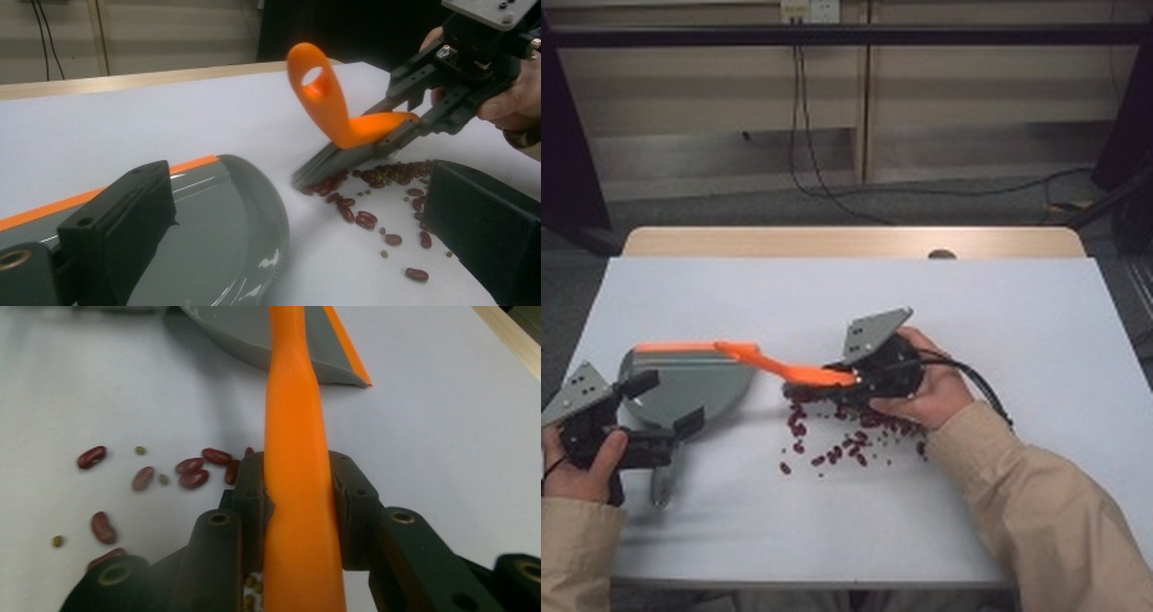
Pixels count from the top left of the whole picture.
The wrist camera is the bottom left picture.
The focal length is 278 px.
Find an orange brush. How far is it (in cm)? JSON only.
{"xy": [294, 464], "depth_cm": 8.5}
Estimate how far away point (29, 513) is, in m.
0.131
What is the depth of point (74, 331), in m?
0.202
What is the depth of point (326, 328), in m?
0.242
